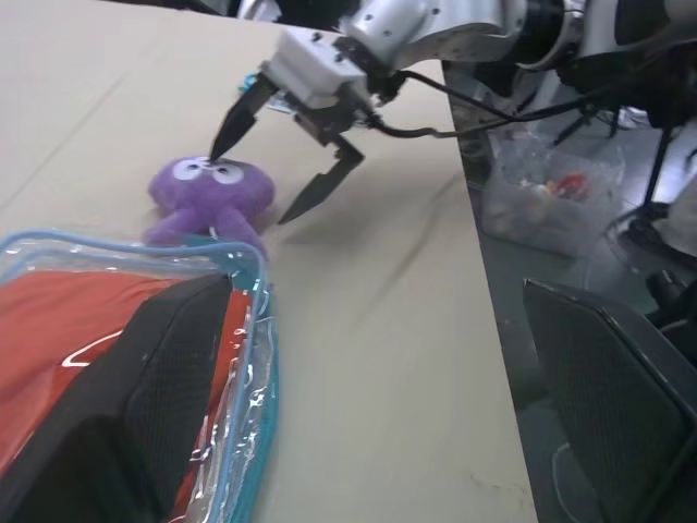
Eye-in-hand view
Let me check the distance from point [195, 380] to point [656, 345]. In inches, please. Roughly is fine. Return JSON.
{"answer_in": 3}

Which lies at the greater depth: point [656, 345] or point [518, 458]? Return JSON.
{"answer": "point [518, 458]"}

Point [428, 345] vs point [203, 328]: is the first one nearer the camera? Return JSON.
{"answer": false}

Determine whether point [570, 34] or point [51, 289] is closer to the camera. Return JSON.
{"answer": "point [51, 289]"}

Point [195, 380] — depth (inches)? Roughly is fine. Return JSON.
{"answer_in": 3}

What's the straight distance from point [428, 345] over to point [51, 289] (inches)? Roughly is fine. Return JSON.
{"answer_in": 10}

